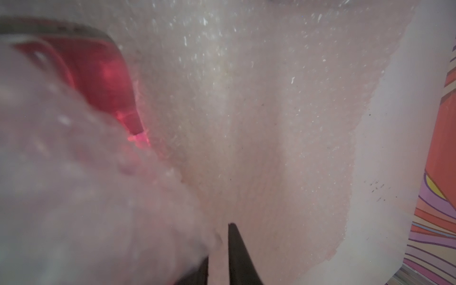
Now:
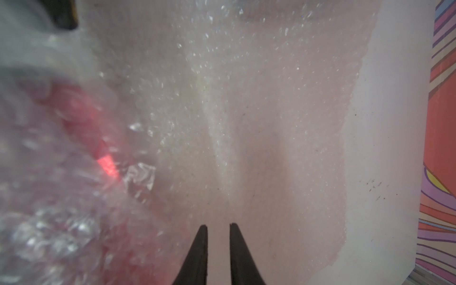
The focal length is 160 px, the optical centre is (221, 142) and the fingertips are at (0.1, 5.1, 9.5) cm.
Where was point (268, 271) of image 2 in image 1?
[270, 263]
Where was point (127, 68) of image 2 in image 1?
[149, 42]
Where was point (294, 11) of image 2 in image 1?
out of view
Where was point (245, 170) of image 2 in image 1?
[258, 162]
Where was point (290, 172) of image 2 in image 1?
[301, 167]
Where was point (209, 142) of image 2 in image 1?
[226, 131]
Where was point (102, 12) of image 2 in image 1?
out of view
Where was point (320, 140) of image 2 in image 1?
[334, 138]
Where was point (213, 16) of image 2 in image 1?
out of view
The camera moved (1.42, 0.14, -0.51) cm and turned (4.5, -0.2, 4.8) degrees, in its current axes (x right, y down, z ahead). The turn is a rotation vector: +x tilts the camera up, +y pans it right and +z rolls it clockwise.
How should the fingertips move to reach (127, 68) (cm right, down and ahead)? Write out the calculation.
Same point in image 1: (149, 42)
Lens distortion: small
Without the rotation = (149, 42) rotated by (-4.5, 0.2, -4.8) degrees = (145, 65)
Shift in x = 145 - 127 = 18 px
Pixels from centre = 145 - 221 = -76 px
Depth = (focal length · move right - pixels from centre · move ahead) / shift = (160 · 1.42 - (-76) · (-0.51)) / 18 = (227.2 - 38.76) / 18 = 188.44 / 18 = 10.5 cm
Right of the camera ≈ -6.2 cm
Down from the camera ≈ -4.5 cm
From the fingertips = (right, down, depth) - fingertips = (-6.2, -4.5, 10.5) - (0.1, 5.1, 9.5) = (-6.3, -9.6, 1.0) cm
Between the fingers? no
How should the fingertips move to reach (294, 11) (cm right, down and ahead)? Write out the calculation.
Same point in image 1: out of view, so can't triangulate
Depth by eye ≈ 14.8 cm
Right of the camera ≈ 6.8 cm
Down from the camera ≈ -11.4 cm
From the fingertips = (right, down, depth) - fingertips = (6.8, -11.4, 14.8) - (0.1, 5.1, 9.5) = (6.7, -16.5, 5.3) cm
Between the fingers? no
